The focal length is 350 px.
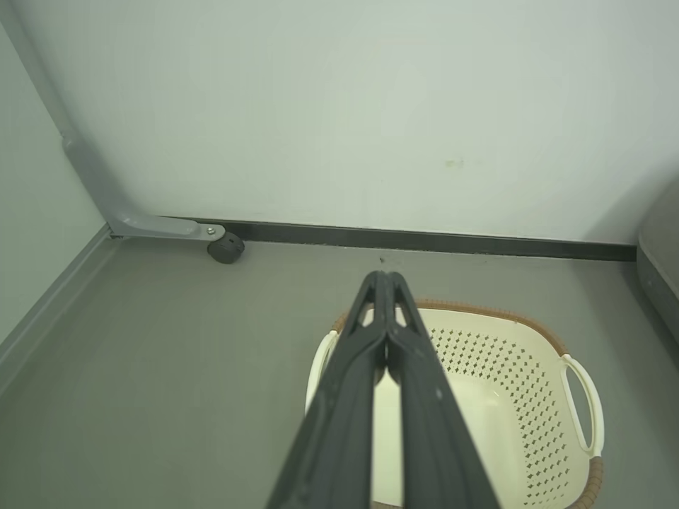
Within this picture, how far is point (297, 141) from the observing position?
59.7cm

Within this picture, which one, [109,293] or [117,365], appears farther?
[109,293]

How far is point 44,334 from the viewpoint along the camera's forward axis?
579mm

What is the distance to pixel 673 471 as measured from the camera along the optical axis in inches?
15.96

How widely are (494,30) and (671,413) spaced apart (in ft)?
2.130

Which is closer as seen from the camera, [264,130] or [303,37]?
[303,37]

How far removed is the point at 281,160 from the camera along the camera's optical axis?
624 mm

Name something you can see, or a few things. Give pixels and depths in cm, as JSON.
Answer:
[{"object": "basket", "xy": [494, 367], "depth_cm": 48.5}, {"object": "small black caster", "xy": [225, 249], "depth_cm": 67.8}]

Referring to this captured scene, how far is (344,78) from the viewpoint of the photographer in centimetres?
52.2

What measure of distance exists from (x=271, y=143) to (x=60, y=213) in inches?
13.67

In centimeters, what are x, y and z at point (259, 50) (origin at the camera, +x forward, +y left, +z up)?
(51.0, 11.2, 29.0)

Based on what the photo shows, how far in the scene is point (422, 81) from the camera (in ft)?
1.678

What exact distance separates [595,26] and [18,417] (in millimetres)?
965

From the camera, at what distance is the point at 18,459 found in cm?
45.3

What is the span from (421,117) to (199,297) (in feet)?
1.624

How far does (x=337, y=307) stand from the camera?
62.6cm

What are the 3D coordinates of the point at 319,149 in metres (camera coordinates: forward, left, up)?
(0.604, 0.033, 0.179)

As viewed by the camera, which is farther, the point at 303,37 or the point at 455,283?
the point at 455,283
